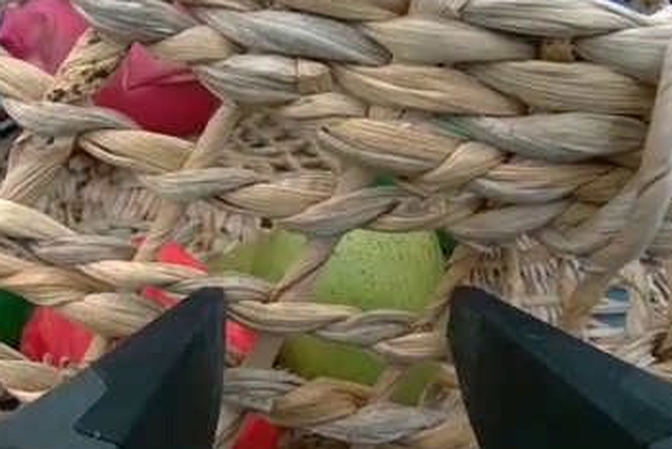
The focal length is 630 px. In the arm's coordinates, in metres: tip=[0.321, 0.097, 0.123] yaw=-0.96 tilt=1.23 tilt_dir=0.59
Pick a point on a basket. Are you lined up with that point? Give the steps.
Basket: at (636, 149)
Going straight down, the gripper lands at: (332, 320)
Gap right in the image ≈ 0.042 m
Gap up in the image ≈ 0.004 m
Image right, in the arm's axes = (cos(yaw), sin(yaw)) = (cos(-0.96), sin(-0.96)) = (0.574, -0.819)
Image up, in the arm's axes = (-sin(yaw), cos(yaw)) = (0.819, 0.574)
Move = gap right * image right + gap up * image up = 0.042 * (0.574, -0.819) + 0.004 * (0.819, 0.574) = (0.027, -0.032) m
Target = tip + move = (0.321, 0.097) + (0.027, -0.032) = (0.348, 0.065) m
Length of the move = sqrt(0.027^2 + (-0.032)^2) = 0.042 m
Lined up (within 0.02 m)? 0.042 >= 0.02, so no
